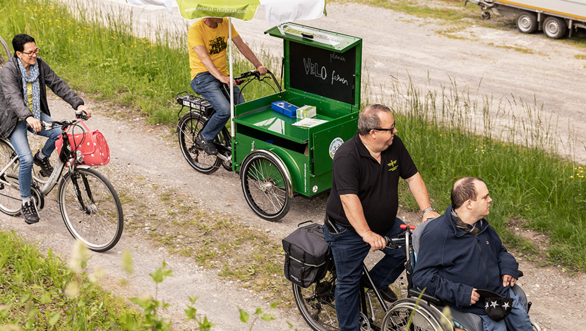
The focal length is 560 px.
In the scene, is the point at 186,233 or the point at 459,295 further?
the point at 186,233

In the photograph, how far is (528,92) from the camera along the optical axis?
36.9 ft

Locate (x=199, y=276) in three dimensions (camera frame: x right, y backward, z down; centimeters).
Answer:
(-90, -538, 106)

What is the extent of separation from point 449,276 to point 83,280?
2.98 m

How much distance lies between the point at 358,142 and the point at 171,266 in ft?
8.05

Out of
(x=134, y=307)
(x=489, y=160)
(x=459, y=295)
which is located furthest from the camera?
(x=489, y=160)

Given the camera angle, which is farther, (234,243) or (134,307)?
(234,243)

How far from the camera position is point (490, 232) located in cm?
377

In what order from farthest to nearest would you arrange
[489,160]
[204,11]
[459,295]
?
[489,160] → [204,11] → [459,295]

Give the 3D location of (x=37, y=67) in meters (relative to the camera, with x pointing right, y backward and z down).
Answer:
(-2.58, -5.67, -0.99)

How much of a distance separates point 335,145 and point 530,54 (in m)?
9.59

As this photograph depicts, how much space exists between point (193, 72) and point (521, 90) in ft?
24.0

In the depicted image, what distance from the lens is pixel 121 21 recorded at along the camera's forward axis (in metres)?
11.5

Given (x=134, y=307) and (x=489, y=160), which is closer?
(x=134, y=307)

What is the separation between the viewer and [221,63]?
707 cm

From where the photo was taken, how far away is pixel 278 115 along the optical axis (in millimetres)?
6848

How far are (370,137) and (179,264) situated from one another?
253 centimetres

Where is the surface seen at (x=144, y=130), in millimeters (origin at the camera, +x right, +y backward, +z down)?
(-2280, -8617, -540)

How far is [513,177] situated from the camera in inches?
260

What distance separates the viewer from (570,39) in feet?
48.3

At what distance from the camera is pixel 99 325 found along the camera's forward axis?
4324 mm

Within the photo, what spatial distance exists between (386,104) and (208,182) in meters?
3.90

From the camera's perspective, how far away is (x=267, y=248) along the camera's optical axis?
5.88 m
